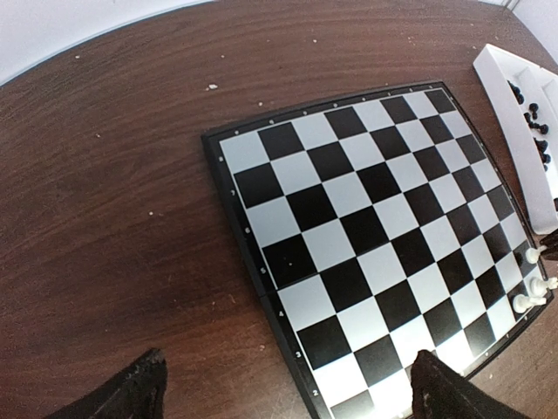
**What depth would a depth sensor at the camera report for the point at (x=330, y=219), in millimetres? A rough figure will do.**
222 mm

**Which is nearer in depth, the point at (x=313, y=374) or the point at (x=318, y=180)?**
the point at (x=313, y=374)

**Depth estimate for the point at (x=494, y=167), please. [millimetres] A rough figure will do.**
258 mm

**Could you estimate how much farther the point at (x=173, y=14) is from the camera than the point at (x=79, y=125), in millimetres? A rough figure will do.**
64 mm

